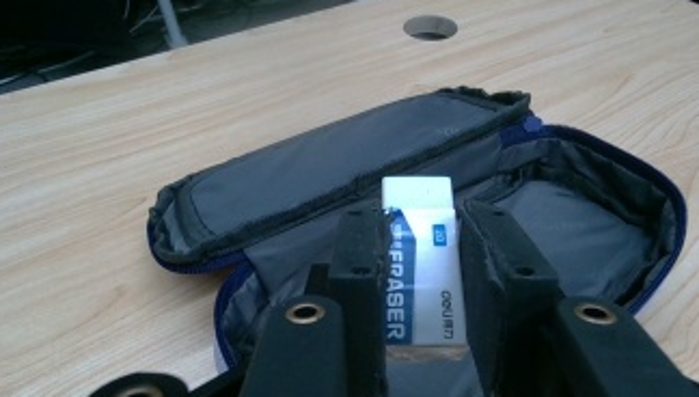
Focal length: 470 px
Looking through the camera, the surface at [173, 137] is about 13.2in away.
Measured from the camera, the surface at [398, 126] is 10.7in away.
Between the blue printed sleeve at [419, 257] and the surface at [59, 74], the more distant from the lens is the surface at [59, 74].
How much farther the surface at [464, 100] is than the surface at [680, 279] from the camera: 2.5in.
